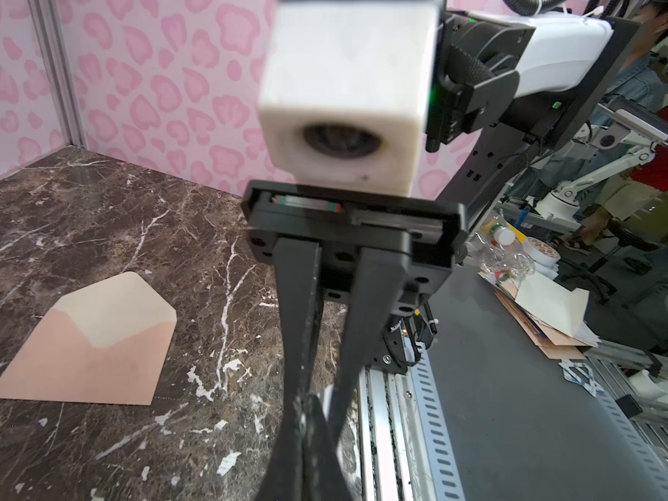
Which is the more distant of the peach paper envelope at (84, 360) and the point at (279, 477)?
peach paper envelope at (84, 360)

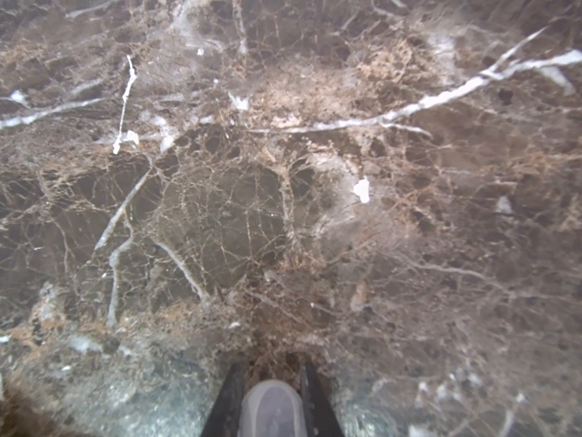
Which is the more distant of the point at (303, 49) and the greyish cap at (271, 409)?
point at (303, 49)

